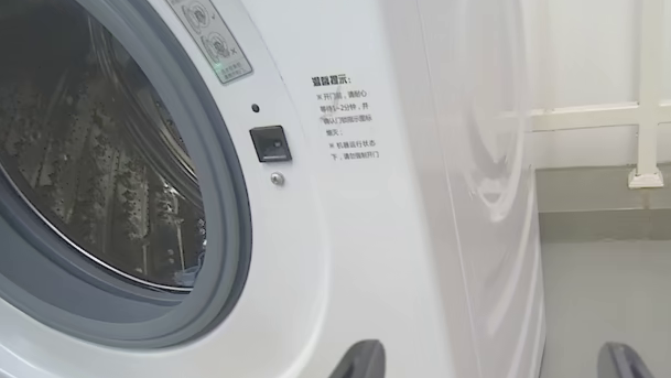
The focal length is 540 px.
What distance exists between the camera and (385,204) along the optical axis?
0.33 m

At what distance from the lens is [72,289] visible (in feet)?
1.86

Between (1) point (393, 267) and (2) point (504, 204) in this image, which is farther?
(2) point (504, 204)

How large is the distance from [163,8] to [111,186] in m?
0.50

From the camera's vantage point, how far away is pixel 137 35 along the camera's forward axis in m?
0.38

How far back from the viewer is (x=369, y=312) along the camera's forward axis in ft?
1.20

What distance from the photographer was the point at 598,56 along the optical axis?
1140 mm

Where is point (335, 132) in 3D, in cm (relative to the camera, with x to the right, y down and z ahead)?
(0.1, -3.0, 32.7)

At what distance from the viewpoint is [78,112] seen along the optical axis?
2.684 feet

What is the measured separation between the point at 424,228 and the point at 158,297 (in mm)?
329

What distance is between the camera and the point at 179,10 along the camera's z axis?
364 mm

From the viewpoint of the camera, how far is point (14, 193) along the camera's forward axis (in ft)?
2.03

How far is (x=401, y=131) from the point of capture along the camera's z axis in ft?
1.02

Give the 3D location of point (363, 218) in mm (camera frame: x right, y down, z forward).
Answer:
(16, 18, 341)

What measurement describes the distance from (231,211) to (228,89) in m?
0.08

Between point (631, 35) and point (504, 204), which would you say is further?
point (631, 35)

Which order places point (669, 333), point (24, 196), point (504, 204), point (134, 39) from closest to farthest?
point (134, 39)
point (504, 204)
point (24, 196)
point (669, 333)

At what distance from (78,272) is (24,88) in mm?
274

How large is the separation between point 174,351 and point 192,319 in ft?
0.18

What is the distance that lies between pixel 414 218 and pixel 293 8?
124 mm

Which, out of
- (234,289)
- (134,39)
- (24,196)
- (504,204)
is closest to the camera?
(134,39)

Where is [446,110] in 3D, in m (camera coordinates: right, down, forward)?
(0.074, -0.053, 0.376)

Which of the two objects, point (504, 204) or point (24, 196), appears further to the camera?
point (24, 196)
